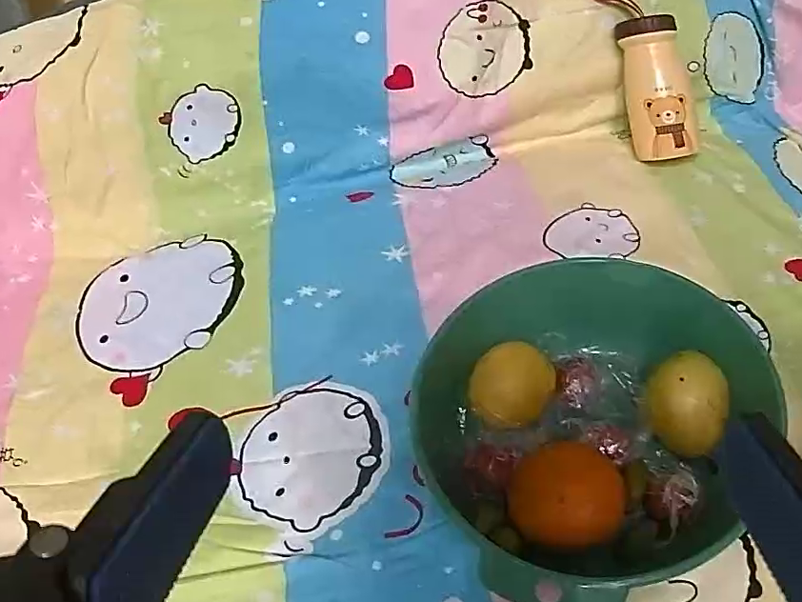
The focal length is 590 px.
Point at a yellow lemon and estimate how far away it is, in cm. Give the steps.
Position in the image: (511, 383)
Endpoints: (487, 426), (533, 346)
Size in the image = sqrt((533 - 487)^2 + (426 - 346)^2) = 92 px
True size ≈ 5.6 cm
Distance from the camera = focal length * true size / size in the image = 590 * 5.6 / 92 = 35.9 cm
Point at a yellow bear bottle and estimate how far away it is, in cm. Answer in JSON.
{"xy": [657, 94], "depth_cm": 52.2}
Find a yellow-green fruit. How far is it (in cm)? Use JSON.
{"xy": [686, 401], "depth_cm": 32.0}
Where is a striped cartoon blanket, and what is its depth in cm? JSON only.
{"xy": [328, 197], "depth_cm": 54.6}
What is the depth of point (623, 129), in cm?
60.3
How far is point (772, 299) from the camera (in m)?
0.431
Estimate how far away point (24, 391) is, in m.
0.371
